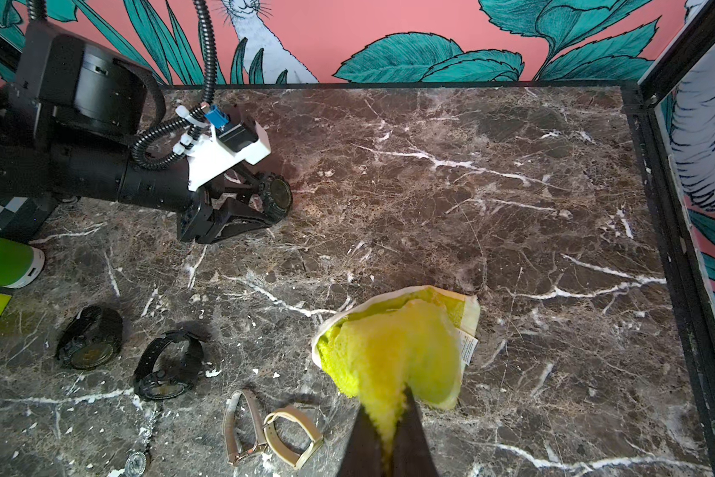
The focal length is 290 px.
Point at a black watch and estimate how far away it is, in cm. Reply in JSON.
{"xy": [90, 341], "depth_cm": 35.7}
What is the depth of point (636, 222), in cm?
37.6
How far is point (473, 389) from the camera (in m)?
0.328
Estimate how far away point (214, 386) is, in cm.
36.0
